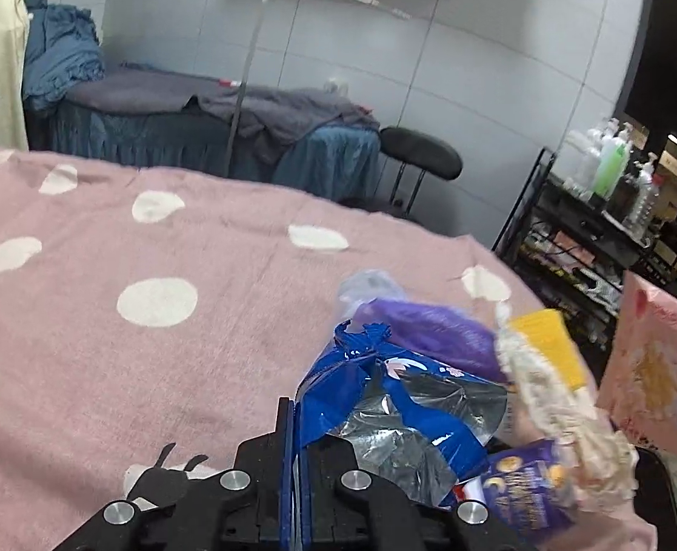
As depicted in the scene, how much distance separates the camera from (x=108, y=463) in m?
0.152

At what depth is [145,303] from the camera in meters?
0.287

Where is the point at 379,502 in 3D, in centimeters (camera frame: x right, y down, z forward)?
(1.0, 4.6, 6.7)

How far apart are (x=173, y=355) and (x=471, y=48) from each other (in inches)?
56.24

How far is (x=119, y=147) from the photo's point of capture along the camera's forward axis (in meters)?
1.090

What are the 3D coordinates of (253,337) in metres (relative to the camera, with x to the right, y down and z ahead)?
(-0.066, 0.048, 0.281)

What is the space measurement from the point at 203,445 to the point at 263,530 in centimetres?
15.5

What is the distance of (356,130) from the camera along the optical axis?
1.115 meters

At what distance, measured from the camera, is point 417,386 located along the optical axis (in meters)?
0.127

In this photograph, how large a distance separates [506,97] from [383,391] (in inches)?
55.03

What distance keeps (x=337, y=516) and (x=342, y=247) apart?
0.357 meters

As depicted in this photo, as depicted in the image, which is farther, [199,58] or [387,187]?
[199,58]

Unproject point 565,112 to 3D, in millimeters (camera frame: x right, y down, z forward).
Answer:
(830, -603, 1075)

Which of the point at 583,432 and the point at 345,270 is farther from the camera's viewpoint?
the point at 345,270

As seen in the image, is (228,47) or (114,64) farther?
(114,64)

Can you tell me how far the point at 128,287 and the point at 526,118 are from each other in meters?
1.372

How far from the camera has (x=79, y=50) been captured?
126.8 centimetres

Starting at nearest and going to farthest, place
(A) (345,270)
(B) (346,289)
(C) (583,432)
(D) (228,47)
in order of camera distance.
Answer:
(C) (583,432)
(B) (346,289)
(A) (345,270)
(D) (228,47)

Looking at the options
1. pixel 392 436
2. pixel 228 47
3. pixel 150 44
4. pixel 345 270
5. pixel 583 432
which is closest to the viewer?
pixel 392 436

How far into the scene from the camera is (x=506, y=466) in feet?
0.607

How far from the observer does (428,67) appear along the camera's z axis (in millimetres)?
1254

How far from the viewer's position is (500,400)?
0.441 feet

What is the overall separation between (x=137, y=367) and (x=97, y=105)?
134.8 cm
